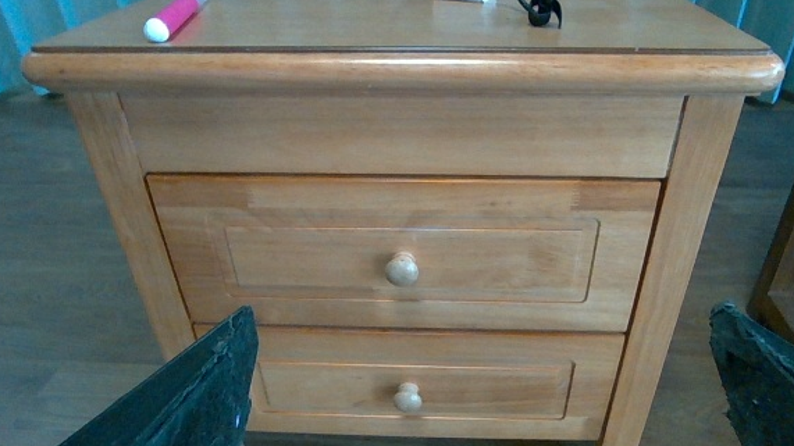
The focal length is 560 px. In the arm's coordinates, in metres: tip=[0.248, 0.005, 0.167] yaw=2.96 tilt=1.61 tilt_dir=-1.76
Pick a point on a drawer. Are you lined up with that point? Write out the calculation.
Drawer: pixel (401, 252)
Where the gripper would land if lowered vertically: below the image
Error right in the image ≈ -0.034 m
Error up in the image ≈ 0.276 m
Image right, in the arm's axes = (cos(yaw), sin(yaw)) = (cos(2.96), sin(2.96)) = (-0.984, 0.181)
Image up, in the arm's axes = (-sin(yaw), cos(yaw)) = (-0.181, -0.984)
Move = error right · image right + error up · image up = -0.034 · (-0.984, 0.181) + 0.276 · (-0.181, -0.984) = (-0.017, -0.278) m
Goal = tip + move = (0.248, 0.005) + (-0.017, -0.278) = (0.231, -0.273) m
Length of the move = √((-0.017)² + (-0.278)²) = 0.279 m
Lined up (within 0.02 m)? 0.279 ≥ 0.02, so no
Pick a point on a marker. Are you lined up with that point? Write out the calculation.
Marker: pixel (175, 13)
Where the gripper would land if lowered vertically: below the image
Error right in the image ≈ -0.184 m
Error up in the image ≈ 0.320 m
Image right, in the arm's axes = (cos(yaw), sin(yaw)) = (cos(2.96), sin(2.96)) = (-0.984, 0.181)
Image up, in the arm's axes = (-sin(yaw), cos(yaw)) = (-0.181, -0.984)
Move = error right · image right + error up · image up = -0.184 · (-0.984, 0.181) + 0.320 · (-0.181, -0.984) = (0.123, -0.348) m
Goal = tip + move = (0.248, 0.005) + (0.123, -0.348) = (0.371, -0.343) m
Length of the move = √(0.123² + (-0.348)²) = 0.369 m
Lined up (within 0.02 m)? 0.369 ≥ 0.02, so no
